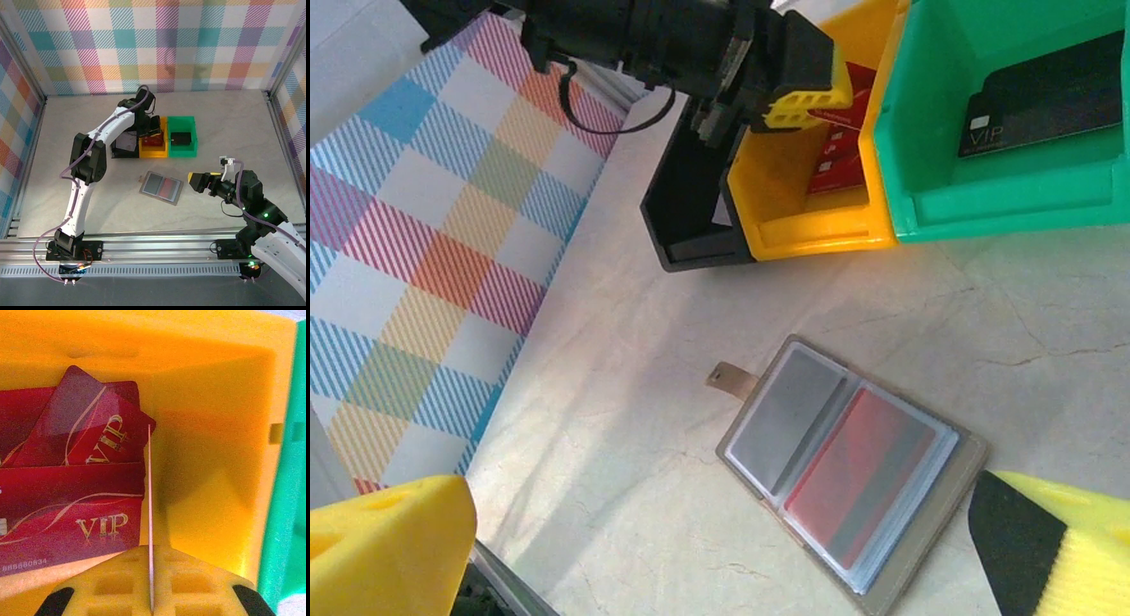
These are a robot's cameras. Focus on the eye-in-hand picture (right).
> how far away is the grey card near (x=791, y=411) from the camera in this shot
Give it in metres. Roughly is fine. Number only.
0.33
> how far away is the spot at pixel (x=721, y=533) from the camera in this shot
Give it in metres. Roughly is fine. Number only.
0.34
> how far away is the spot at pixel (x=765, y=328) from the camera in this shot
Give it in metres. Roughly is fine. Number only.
0.39
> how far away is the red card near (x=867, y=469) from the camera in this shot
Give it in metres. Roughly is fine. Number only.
0.27
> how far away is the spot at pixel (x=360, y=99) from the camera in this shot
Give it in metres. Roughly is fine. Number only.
0.25
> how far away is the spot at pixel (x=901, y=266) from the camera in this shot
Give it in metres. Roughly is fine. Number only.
0.33
